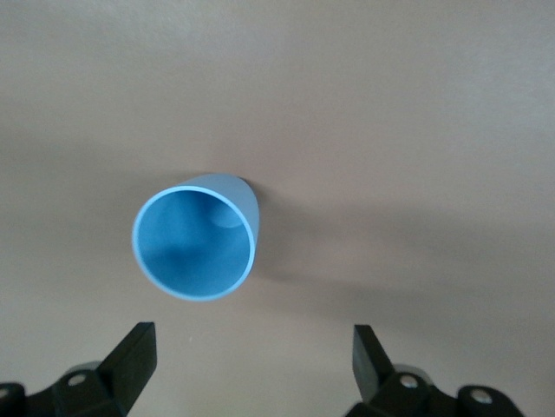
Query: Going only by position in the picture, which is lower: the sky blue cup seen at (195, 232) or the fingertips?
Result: In the picture, the fingertips appear lower than the sky blue cup seen at (195, 232).
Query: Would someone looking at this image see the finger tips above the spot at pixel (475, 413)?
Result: Yes.
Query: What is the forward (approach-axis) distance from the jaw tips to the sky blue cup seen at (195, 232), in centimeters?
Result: About 12.8 cm.
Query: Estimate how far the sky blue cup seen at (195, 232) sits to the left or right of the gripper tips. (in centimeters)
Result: It's 6.0 cm to the left.
